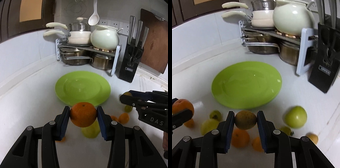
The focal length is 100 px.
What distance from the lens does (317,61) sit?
249 millimetres

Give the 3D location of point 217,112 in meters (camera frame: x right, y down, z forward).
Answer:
(-0.090, 0.068, 0.208)

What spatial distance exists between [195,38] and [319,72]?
22.57 inches

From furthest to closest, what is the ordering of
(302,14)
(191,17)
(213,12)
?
1. (213,12)
2. (191,17)
3. (302,14)

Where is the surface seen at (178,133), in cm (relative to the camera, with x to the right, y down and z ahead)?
(-20.6, 13.6, 17.6)

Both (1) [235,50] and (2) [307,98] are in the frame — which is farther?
(1) [235,50]

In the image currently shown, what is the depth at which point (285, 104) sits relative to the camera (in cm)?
24.5

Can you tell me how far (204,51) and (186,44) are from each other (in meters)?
0.115

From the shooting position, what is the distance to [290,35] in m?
0.282

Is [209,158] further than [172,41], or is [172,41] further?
[172,41]

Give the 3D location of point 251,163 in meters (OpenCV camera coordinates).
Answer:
(-0.004, 0.153, 0.141)

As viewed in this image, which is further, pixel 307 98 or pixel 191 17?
pixel 191 17

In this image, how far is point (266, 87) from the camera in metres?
0.283

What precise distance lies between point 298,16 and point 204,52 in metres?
0.480

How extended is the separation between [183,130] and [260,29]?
18.36 inches

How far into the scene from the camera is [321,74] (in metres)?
0.252

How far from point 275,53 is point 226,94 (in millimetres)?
328

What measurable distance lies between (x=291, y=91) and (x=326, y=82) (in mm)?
120

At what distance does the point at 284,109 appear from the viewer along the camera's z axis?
234 millimetres

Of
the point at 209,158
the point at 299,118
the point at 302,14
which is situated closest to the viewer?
the point at 209,158

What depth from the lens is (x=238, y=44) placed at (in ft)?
1.834

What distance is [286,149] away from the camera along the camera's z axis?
55 mm

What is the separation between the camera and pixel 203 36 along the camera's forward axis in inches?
16.60
